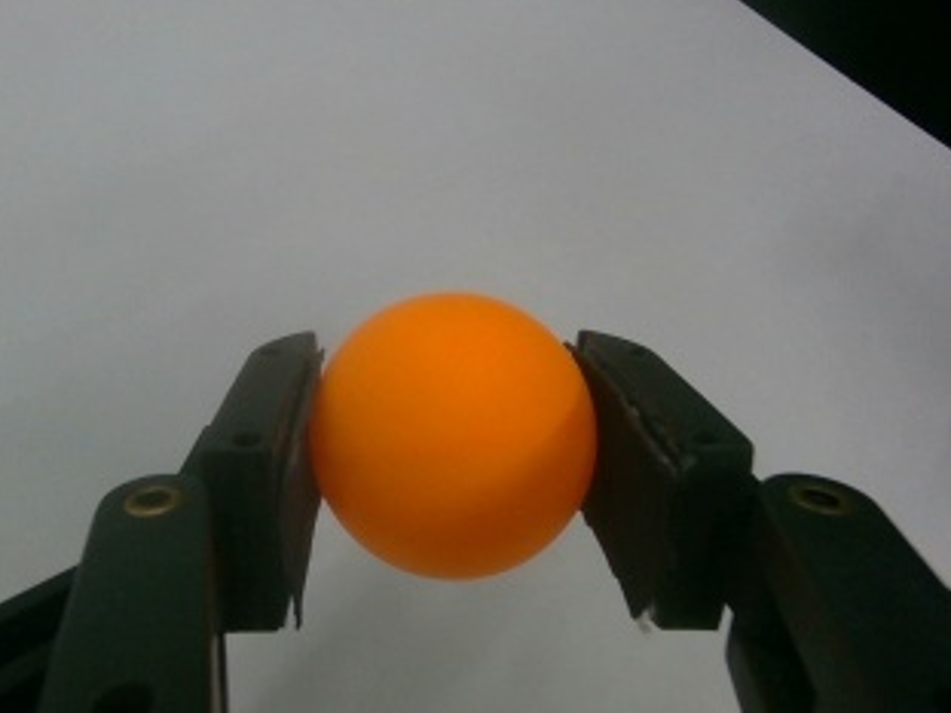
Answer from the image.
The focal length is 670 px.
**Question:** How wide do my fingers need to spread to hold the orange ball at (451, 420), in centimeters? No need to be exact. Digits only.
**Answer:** 3

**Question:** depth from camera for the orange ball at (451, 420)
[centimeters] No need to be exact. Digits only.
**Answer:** 7

